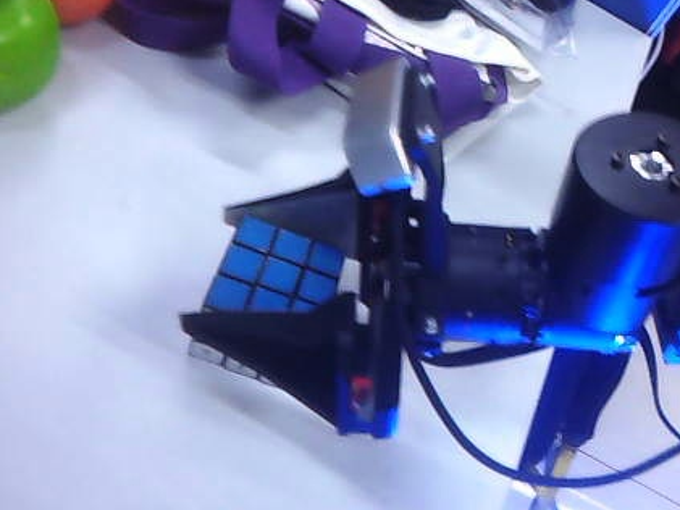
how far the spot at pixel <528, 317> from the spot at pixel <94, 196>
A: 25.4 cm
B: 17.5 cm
A
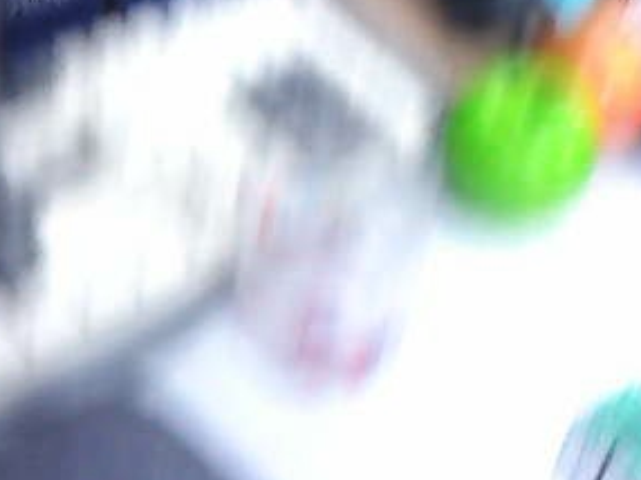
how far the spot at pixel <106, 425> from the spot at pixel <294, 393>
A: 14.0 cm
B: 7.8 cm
B
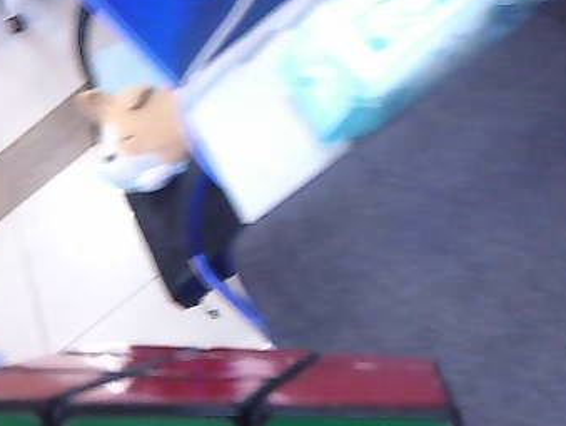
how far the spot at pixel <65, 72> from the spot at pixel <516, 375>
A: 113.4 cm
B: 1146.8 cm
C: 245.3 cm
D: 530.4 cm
C
